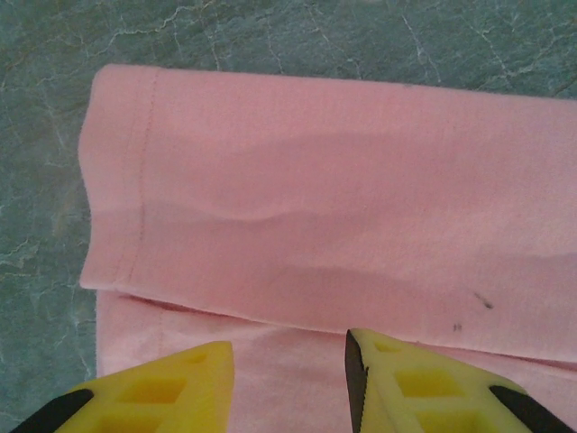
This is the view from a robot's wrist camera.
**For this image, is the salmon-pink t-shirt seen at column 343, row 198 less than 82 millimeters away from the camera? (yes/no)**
No

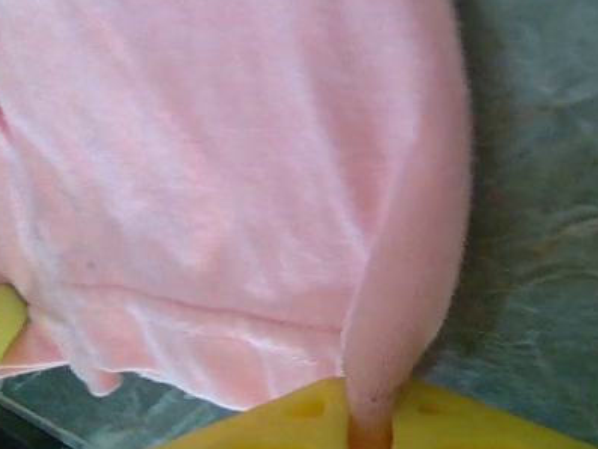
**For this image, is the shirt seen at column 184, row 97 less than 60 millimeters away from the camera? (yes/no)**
No

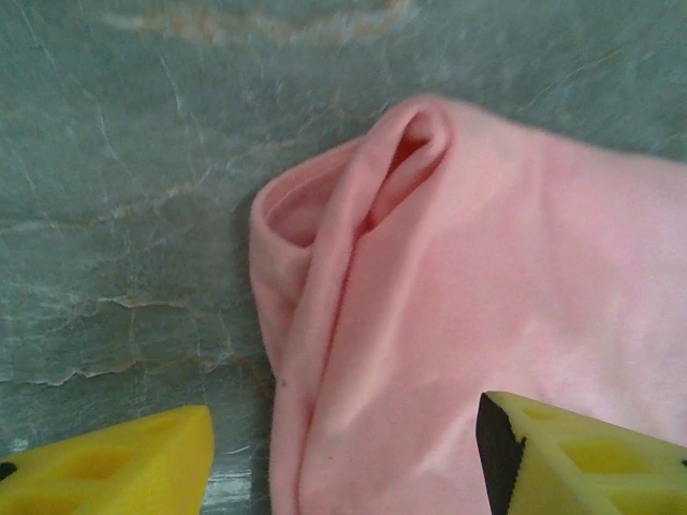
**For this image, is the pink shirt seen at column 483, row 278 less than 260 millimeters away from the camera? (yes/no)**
Yes

